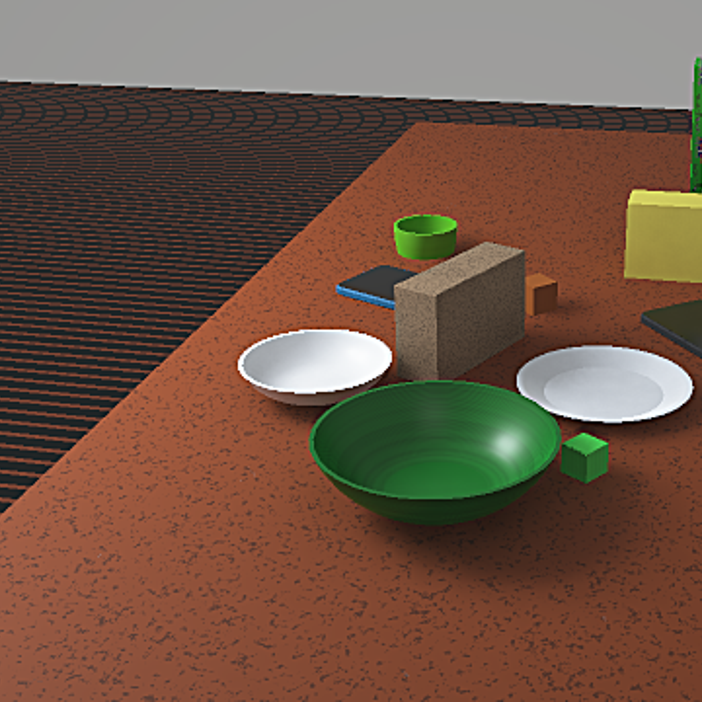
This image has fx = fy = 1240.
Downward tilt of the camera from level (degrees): 24
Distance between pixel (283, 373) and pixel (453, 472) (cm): 20.4
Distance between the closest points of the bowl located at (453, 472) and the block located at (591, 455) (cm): 1.6
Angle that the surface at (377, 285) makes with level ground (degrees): 1
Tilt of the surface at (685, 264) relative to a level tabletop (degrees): 90
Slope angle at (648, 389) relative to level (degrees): 1
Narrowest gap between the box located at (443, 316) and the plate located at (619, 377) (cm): 4.3
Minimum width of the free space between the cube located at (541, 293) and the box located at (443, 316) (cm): 4.3
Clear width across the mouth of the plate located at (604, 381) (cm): 12.4
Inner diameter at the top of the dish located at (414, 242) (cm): 5.7
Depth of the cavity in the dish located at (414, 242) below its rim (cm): 2.4
